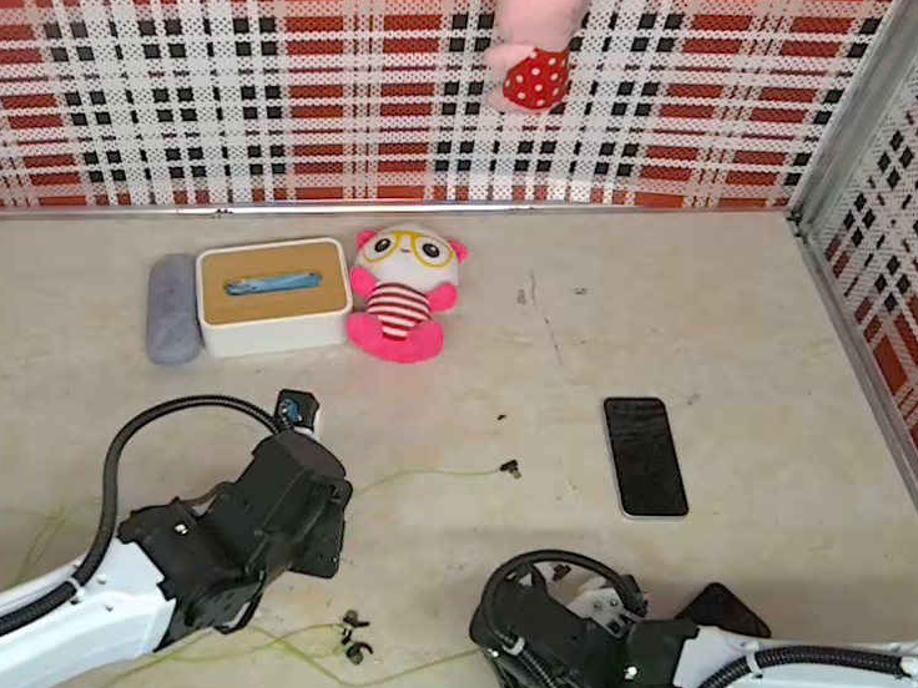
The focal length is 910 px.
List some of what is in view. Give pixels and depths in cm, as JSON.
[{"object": "white-edged smartphone", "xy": [629, 420], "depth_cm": 99.4}, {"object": "pink owl plush toy", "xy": [407, 276], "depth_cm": 108.1}, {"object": "grey oval pad", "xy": [175, 335], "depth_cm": 107.0}]
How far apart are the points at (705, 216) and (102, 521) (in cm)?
97.1
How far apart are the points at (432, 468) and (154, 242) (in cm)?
49.5
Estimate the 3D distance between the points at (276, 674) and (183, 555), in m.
0.332
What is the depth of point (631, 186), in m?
1.269
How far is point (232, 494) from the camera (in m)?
0.641
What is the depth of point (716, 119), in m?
1.175
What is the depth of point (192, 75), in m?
1.125
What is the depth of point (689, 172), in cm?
124.8
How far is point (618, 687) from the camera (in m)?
0.625
